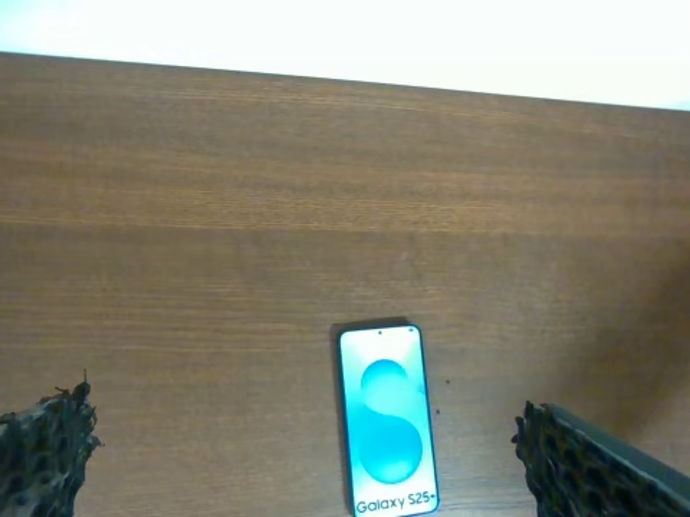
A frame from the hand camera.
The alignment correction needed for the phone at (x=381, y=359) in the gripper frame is 2.3 inches to the right and 7.2 inches down.
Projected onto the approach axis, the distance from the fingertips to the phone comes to 10.0 inches.
